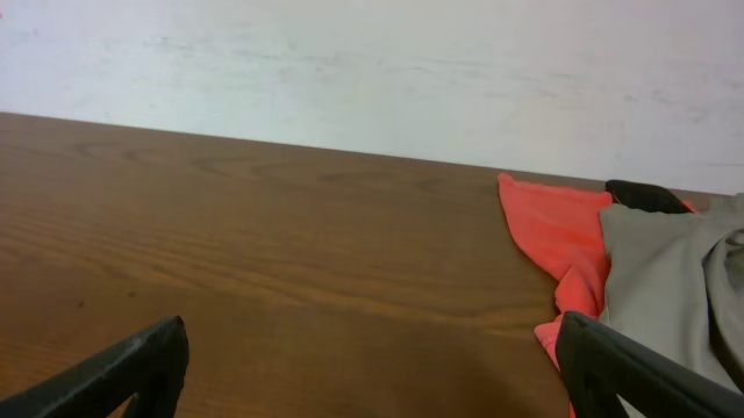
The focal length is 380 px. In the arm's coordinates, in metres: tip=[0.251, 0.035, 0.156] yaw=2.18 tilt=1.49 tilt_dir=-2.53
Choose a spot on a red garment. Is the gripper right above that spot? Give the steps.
Red garment: pixel (558, 232)
Spot straight below the gripper: below the picture
Error right in the picture ≈ 0.223 m
Error up in the picture ≈ 0.300 m
Picture right, in the arm's axes = (cos(yaw), sin(yaw)) = (cos(2.18), sin(2.18)) = (-0.572, 0.820)
Picture up, in the arm's axes = (-sin(yaw), cos(yaw)) = (-0.820, -0.572)
Move = error right · picture right + error up · picture up = 0.223 · (-0.572, 0.820) + 0.300 · (-0.820, -0.572) = (-0.374, 0.011) m
Goal = tip + move = (0.251, 0.035) + (-0.374, 0.011) = (-0.123, 0.046) m
Length of the move = √((-0.374)² + 0.011²) = 0.374 m
Lined up (within 0.02 m)? 0.374 ≥ 0.02, so no
